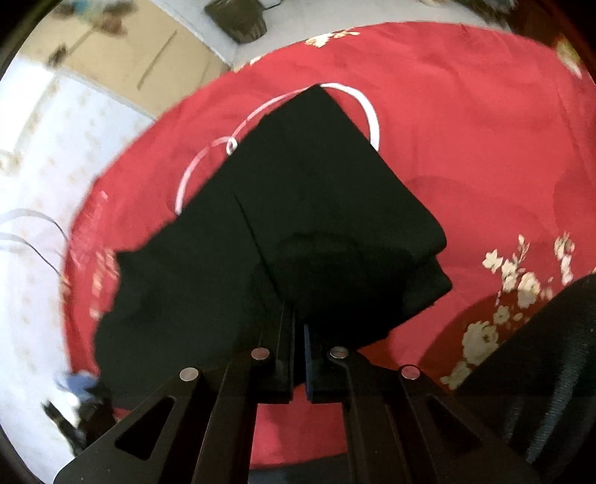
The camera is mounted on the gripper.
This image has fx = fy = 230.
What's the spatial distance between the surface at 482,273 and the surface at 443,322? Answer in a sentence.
They're about 0.042 m apart.
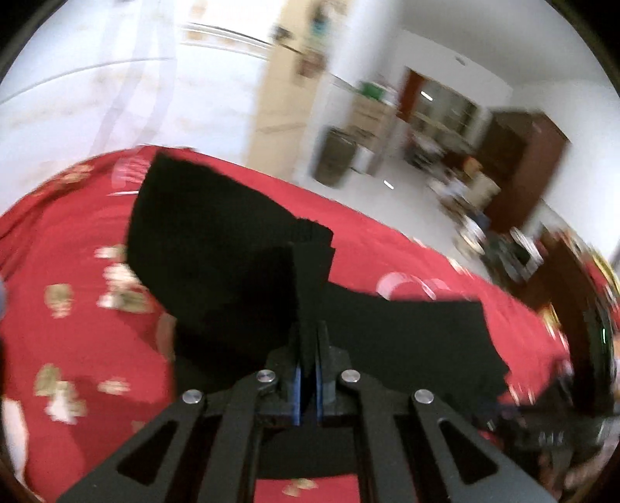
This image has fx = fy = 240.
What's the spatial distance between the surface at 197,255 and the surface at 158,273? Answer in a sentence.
They're about 0.031 m apart.
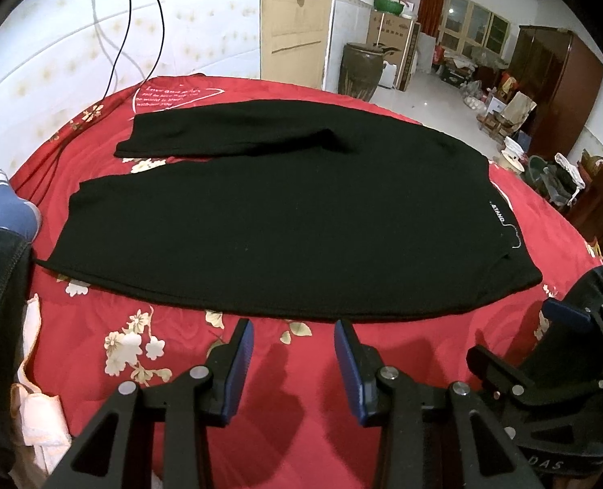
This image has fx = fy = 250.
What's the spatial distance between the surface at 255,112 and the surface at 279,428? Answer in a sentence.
They're about 0.376 m apart.
